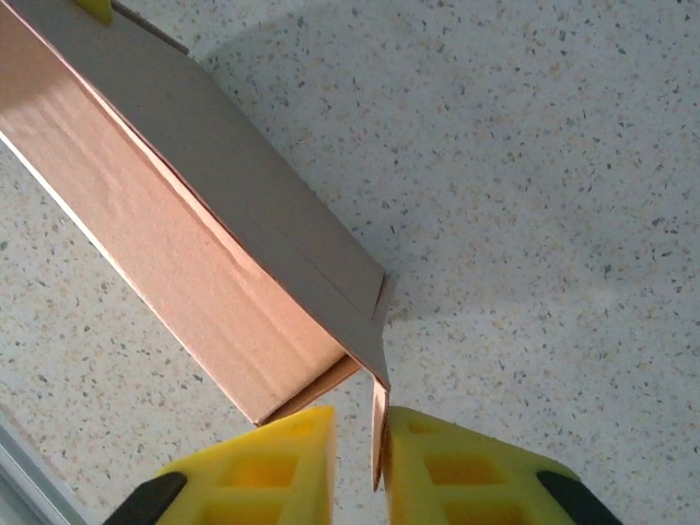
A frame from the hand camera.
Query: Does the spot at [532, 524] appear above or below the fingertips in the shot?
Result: Below
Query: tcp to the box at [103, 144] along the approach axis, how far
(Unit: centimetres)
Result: ~4.2 centimetres
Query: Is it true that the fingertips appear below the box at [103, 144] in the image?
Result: Yes
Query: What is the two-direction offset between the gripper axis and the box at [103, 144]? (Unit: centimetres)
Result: Left: 6.4 centimetres, then up: 5.2 centimetres
